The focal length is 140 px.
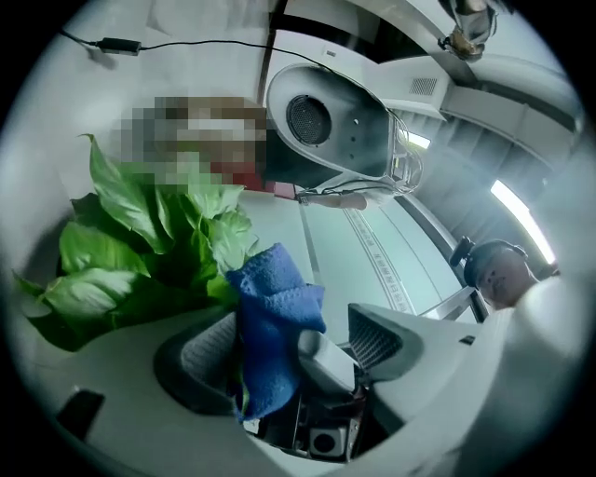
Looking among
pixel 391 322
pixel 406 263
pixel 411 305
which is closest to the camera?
pixel 391 322

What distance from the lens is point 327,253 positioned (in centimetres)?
93.6

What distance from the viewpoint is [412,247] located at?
1.24 m

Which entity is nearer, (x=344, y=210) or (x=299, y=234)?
(x=299, y=234)

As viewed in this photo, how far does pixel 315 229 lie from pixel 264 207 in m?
0.45

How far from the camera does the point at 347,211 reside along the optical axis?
1.39m

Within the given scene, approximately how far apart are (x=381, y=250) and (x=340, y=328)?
768 mm

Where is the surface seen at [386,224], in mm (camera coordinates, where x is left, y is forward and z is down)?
(-982, 1407, -160)

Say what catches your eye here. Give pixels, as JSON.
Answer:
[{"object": "blue cloth", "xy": [276, 318]}]

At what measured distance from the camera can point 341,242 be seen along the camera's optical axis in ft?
3.42

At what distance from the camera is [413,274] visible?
973 mm

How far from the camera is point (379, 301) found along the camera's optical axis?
2.485 ft

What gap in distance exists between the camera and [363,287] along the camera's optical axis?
809mm

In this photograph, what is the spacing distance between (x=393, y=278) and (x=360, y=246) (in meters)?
0.35

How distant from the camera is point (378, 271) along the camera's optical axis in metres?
0.92

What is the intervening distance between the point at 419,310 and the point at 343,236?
805 mm

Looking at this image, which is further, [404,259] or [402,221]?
[402,221]

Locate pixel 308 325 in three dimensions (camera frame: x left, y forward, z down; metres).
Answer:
(-0.008, 0.088, 0.060)
